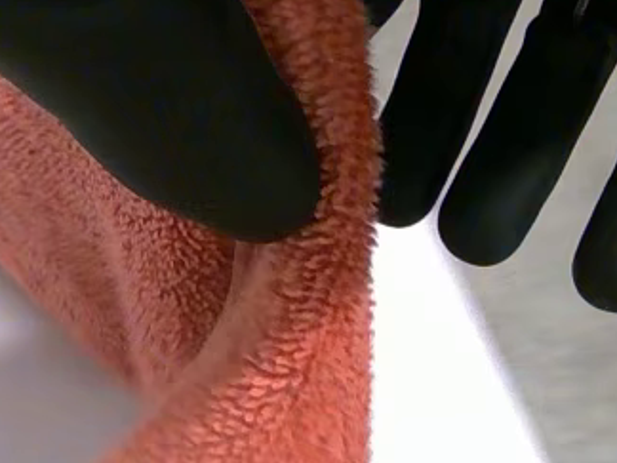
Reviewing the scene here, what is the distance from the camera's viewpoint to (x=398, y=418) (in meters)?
0.548

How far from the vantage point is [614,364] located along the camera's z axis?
60.9cm

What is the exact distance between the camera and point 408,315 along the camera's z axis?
0.598m

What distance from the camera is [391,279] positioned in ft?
1.970

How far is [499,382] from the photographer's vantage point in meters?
0.654

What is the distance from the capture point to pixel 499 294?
65.9 cm

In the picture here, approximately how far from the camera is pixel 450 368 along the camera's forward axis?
61.1 centimetres

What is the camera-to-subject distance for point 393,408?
0.547 m
